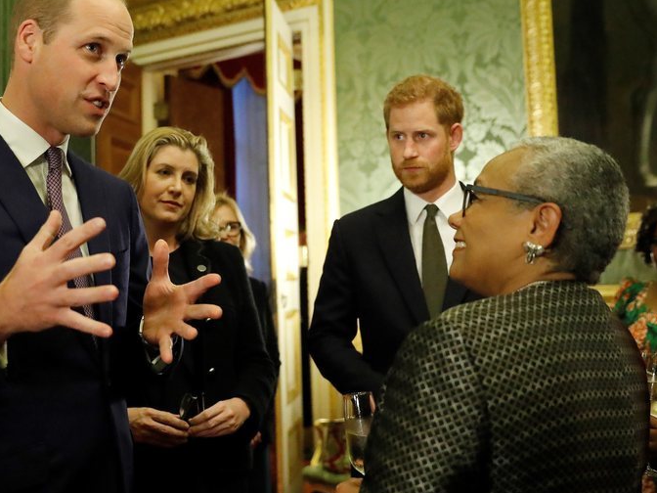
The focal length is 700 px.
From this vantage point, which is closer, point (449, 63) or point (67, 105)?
point (67, 105)

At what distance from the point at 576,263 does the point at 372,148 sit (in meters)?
3.36

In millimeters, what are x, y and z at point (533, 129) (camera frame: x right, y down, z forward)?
(1166, -665, 4055)

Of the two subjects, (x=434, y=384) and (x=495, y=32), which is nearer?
(x=434, y=384)

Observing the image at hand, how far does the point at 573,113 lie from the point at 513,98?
36 cm

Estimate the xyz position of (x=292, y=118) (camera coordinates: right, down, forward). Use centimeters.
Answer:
(-24, -85, 467)

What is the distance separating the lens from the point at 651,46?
151 inches

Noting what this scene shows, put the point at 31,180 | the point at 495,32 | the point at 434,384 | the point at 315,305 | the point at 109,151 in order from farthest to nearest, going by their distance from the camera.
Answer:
the point at 109,151 > the point at 495,32 > the point at 315,305 > the point at 31,180 > the point at 434,384

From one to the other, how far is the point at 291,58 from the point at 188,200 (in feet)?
8.27

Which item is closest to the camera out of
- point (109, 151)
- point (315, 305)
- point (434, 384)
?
point (434, 384)

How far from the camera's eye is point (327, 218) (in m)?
4.51

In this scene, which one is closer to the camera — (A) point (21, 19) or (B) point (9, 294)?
(B) point (9, 294)

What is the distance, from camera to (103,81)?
1316 millimetres

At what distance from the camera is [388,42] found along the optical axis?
4457 mm

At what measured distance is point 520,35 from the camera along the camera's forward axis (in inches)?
163

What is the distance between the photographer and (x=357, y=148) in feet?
14.8

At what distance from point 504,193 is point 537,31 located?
3.17m

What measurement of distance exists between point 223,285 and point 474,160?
2.42 metres

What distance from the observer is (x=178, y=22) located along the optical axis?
5005 millimetres

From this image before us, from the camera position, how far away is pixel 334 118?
4.56 metres

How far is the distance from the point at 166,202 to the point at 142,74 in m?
3.43

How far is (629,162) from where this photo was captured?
3.83 meters

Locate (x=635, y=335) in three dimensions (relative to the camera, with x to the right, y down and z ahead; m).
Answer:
(1.25, 0.36, 2.91)
